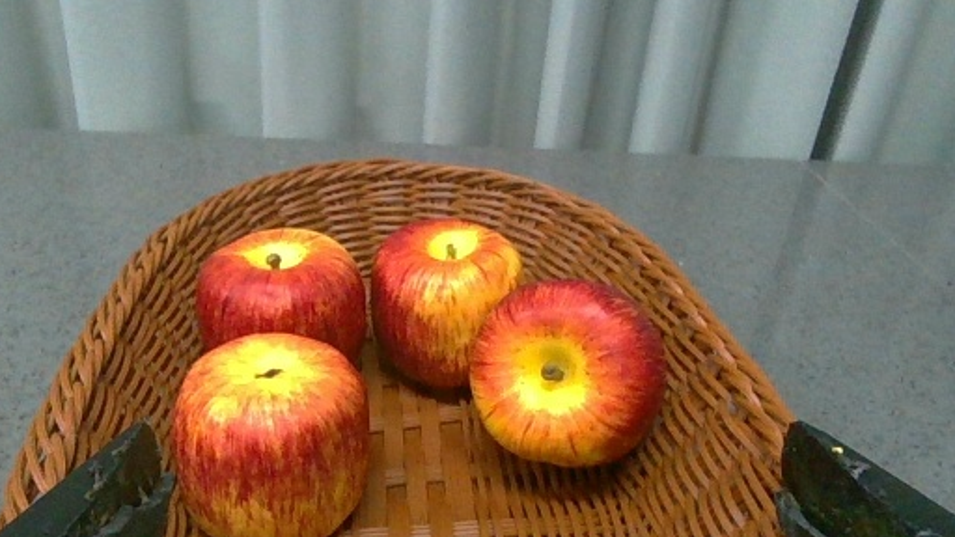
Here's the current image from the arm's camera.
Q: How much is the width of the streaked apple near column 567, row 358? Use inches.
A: 2.7
